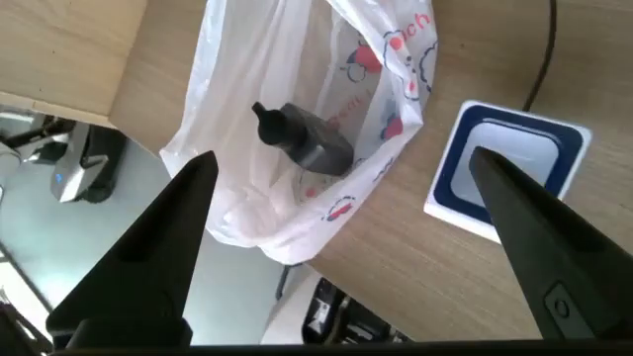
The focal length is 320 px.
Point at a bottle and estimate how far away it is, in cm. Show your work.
Position in the image: (309, 138)
Opposite edges: (289, 157), (314, 115)
Apparent size = √((314 - 289)² + (157 - 115)²) = 49 px
Real size ≈ 4.9 cm
Depth = focal length × real size / apparent size = 320 × 4.9 / 49 = 32.0 cm
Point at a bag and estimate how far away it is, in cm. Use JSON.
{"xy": [259, 214], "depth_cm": 35.0}
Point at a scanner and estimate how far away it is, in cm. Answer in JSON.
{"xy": [527, 148], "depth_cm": 24.8}
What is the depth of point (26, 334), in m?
0.434
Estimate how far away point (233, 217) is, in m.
0.329
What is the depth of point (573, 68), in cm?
29.1
